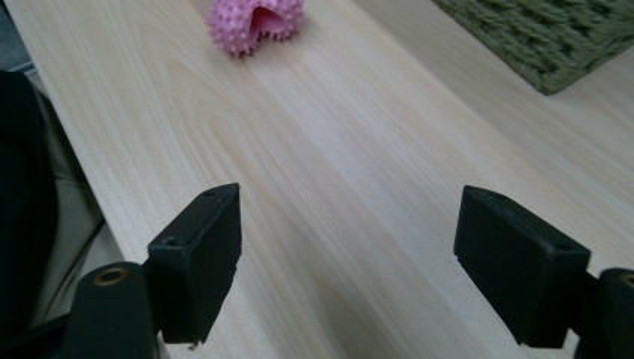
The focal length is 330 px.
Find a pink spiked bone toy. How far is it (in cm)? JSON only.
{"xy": [242, 20], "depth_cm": 17.8}
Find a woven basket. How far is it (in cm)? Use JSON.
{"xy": [554, 38], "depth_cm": 16.2}
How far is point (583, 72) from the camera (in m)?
0.174
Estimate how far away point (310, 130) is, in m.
0.177
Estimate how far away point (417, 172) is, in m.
0.165
